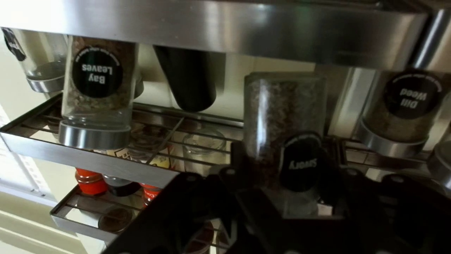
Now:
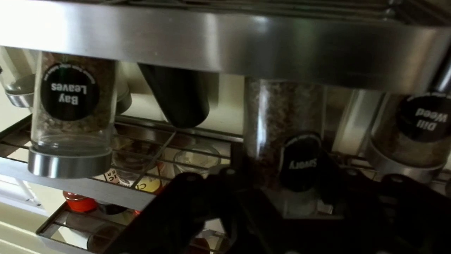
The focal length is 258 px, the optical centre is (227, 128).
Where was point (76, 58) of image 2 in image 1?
[104, 43]
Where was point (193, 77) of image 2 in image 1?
[203, 64]
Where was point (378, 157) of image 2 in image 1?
[369, 135]
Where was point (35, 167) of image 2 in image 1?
[66, 138]
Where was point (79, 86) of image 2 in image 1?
[106, 68]
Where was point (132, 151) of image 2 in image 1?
[144, 134]
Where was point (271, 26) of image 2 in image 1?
[275, 13]
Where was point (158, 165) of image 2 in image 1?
[168, 147]
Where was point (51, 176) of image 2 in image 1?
[79, 146]
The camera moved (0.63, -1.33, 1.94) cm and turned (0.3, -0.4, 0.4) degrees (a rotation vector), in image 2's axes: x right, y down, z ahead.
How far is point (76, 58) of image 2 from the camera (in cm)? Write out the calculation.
Same point in image 1: (104, 43)
Lens distortion: small
With the camera's turn undone = (104, 43) rotated by (-0.3, 0.4, -0.4) degrees = (106, 46)
Shift in x = 106 - 76 = 30 px
Pixels from centre = 106 - 227 = -121 px
Depth = (focal length * move right - pixels from centre * move ahead) / shift = (258 * 0.63 - (-121) * 1.94) / 30 = (162.54 - (-234.74)) / 30 = 397.28 / 30 = 13.2 cm
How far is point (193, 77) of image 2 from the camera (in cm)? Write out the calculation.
Same point in image 1: (203, 64)
Lens distortion: small
With the camera's turn undone = (203, 64) rotated by (-0.3, 0.4, -0.4) degrees = (204, 66)
Shift in x = 204 - 193 = 11 px
Pixels from centre = 204 - 227 = -23 px
Depth = (focal length * move right - pixels from centre * move ahead) / shift = (258 * 0.63 - (-23) * 1.94) / 11 = (162.54 - (-44.62)) / 11 = 207.16 / 11 = 18.8 cm
